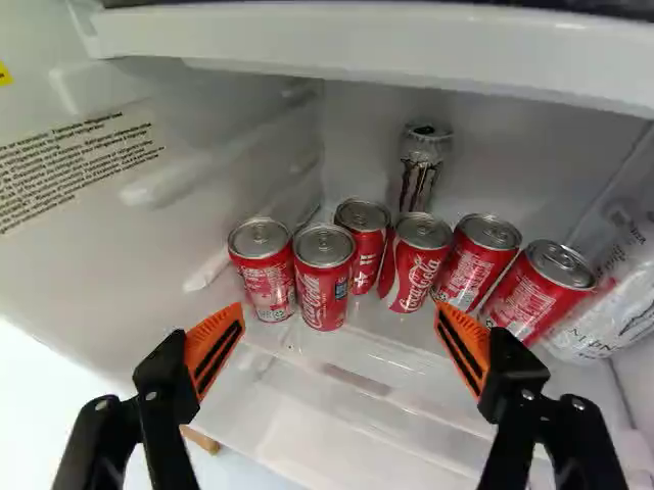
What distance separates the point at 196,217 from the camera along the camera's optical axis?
0.613 feet

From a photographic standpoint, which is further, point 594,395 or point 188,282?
point 594,395

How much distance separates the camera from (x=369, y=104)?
320 millimetres

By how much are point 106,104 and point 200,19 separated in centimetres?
7.2

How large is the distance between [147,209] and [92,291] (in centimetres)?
5.5

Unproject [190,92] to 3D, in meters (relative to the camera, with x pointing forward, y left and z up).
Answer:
(0.156, 0.095, 0.105)

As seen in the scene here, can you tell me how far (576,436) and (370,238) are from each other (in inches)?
6.91

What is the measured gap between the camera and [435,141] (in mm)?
262

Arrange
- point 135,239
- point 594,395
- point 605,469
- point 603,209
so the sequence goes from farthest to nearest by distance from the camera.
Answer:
point 603,209 > point 594,395 > point 135,239 > point 605,469

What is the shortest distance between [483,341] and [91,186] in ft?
0.719

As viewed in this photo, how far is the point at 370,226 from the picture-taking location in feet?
0.757

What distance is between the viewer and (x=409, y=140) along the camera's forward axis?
0.888 ft

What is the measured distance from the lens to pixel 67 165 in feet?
0.358

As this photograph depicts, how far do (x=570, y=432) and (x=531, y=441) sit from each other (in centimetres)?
2.0

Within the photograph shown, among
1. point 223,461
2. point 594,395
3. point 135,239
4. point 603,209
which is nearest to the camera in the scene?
point 135,239

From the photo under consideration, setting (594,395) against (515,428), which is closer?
(515,428)

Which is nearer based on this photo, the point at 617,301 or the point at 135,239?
the point at 135,239

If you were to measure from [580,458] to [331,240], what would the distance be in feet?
0.582

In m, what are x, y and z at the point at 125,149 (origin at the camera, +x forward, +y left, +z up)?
(0.130, 0.115, 0.057)

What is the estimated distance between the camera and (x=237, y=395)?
0.339m

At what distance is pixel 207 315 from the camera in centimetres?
22.7

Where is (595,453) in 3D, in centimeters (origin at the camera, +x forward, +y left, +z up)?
(8.0, -9.0, -7.0)

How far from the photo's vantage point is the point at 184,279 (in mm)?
192
